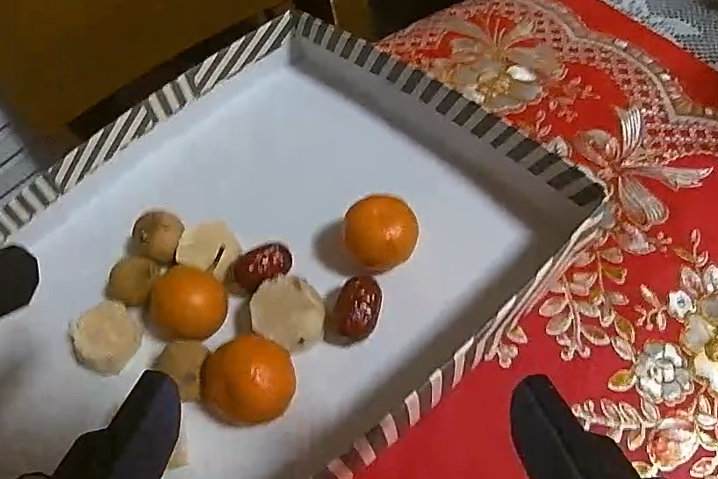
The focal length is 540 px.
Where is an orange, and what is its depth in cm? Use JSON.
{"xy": [247, 377], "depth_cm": 18.8}
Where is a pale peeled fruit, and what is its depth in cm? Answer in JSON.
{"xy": [105, 337], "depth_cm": 22.5}
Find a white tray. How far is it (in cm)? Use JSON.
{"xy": [300, 119], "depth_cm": 30.9}
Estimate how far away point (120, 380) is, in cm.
22.9
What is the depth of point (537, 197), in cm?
23.5
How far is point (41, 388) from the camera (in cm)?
23.3
